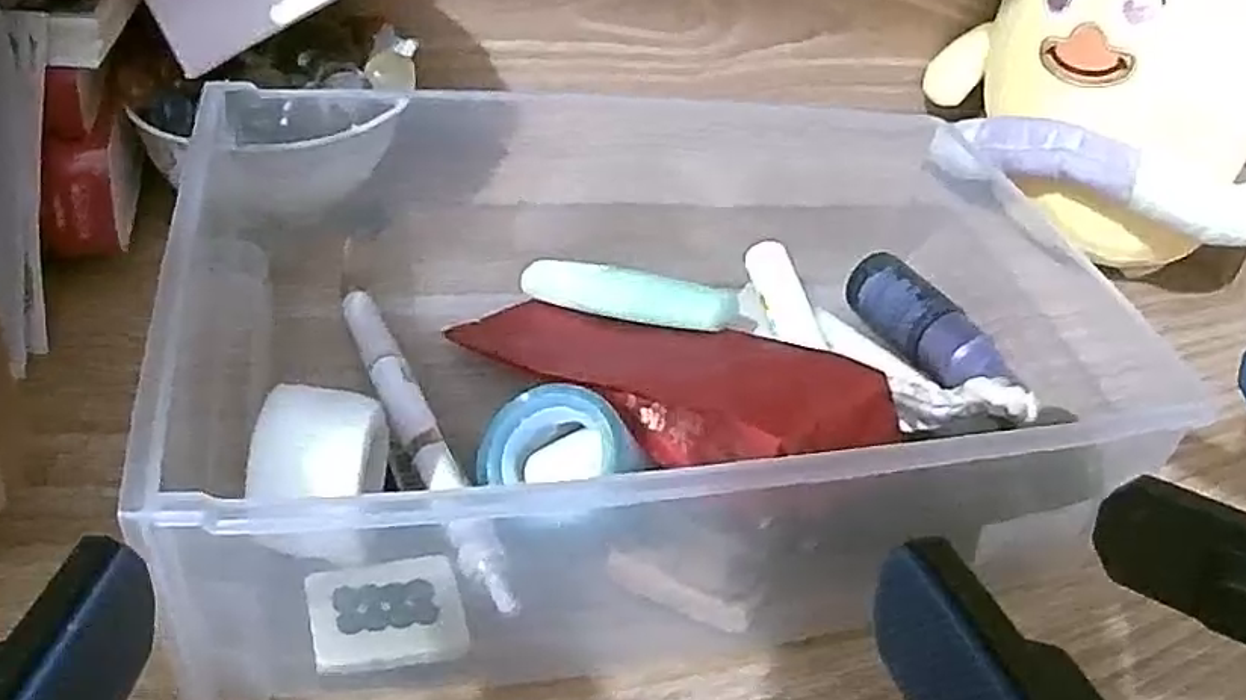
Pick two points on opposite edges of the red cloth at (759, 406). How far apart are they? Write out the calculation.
Real size ~ 10.4 cm
Opposite edges: (524, 372), (899, 427)
Size in the image = sqrt((899 - 524)**2 + (427 - 372)**2) = 379 px
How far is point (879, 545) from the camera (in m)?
0.19
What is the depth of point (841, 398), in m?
0.23
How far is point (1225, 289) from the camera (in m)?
0.39
